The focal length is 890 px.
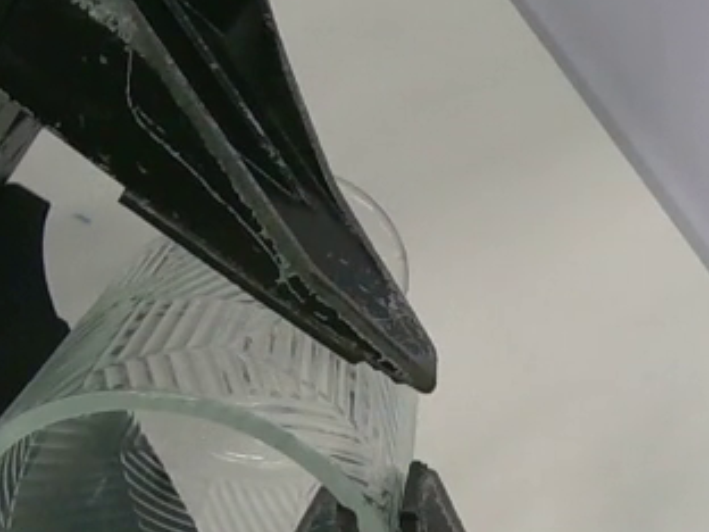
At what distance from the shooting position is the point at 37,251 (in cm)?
22.6

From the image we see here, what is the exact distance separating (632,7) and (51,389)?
0.58m

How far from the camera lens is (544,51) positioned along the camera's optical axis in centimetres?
63.3

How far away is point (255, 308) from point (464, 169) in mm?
416

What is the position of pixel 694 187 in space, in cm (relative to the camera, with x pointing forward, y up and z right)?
(62.2, 5.5, 23.9)

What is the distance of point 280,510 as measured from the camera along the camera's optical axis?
171mm

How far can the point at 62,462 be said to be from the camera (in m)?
0.15

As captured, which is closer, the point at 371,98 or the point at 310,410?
the point at 310,410

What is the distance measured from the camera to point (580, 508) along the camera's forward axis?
460 millimetres

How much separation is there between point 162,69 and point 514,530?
37.0cm

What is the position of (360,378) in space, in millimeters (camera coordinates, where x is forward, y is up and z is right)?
(145, -18, 1)

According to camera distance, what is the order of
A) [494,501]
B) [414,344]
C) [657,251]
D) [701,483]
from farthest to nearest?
[657,251], [701,483], [494,501], [414,344]

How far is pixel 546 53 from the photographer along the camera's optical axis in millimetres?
632

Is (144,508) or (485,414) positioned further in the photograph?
(485,414)

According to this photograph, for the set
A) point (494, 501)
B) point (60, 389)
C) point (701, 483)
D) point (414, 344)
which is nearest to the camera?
point (60, 389)

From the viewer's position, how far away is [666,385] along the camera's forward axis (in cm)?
52.7

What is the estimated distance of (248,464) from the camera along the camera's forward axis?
0.574ft

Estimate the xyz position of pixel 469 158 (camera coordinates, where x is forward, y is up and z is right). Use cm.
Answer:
(55.4, 6.5, 7.1)

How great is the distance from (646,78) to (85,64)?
0.57 meters

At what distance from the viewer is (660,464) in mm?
495

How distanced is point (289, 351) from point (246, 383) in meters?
0.02

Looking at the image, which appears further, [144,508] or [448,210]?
[448,210]

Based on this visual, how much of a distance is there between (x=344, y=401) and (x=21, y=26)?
6.7 cm
